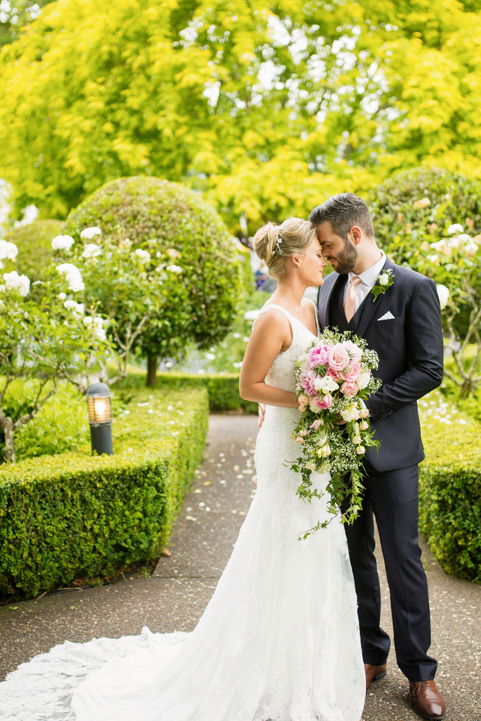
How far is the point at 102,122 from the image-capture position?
11.8 metres

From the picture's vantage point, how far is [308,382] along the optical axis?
2584 millimetres

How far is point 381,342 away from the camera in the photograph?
2.91 meters

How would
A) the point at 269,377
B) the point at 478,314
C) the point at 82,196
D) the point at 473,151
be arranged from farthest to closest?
1. the point at 82,196
2. the point at 473,151
3. the point at 478,314
4. the point at 269,377

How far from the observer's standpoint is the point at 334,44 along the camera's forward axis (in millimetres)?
11847

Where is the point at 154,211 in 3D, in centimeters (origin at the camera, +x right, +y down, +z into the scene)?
(-95, -165, 736)

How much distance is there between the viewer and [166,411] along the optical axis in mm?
6339

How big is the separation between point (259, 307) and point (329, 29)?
495 cm

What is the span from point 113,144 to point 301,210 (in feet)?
11.2

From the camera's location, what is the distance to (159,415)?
6.07 m

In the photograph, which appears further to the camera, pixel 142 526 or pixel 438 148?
pixel 438 148

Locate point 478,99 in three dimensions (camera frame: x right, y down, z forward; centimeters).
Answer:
(372, -409, 1028)

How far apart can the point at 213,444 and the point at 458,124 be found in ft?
22.2

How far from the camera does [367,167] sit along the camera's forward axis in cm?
1151

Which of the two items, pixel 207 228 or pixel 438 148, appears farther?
pixel 438 148

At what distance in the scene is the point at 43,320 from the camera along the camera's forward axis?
4.92 meters

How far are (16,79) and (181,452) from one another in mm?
9838

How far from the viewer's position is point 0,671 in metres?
3.18

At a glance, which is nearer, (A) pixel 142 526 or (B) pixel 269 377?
(B) pixel 269 377

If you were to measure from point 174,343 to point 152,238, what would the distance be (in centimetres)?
119

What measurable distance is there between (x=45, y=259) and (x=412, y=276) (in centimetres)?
771

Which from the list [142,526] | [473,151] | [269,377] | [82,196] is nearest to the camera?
[269,377]

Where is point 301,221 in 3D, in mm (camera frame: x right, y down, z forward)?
(258, -589, 2817)
